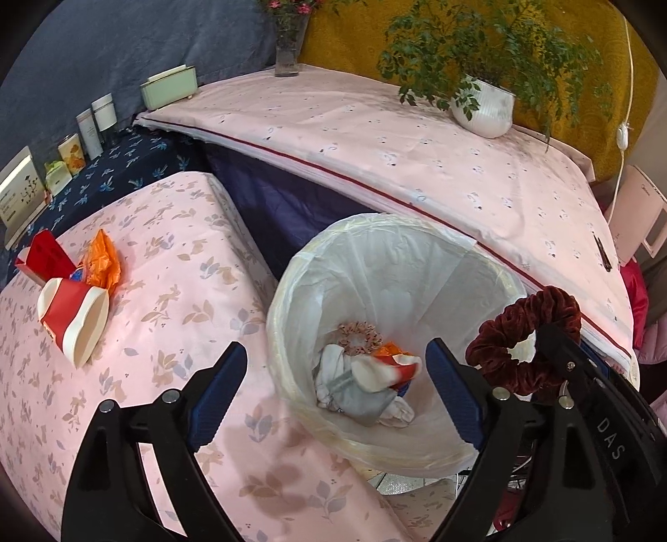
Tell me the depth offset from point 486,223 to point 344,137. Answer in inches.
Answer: 4.1 inches.
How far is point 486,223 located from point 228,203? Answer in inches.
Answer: 15.8 inches.
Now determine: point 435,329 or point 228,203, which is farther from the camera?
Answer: Point 228,203.
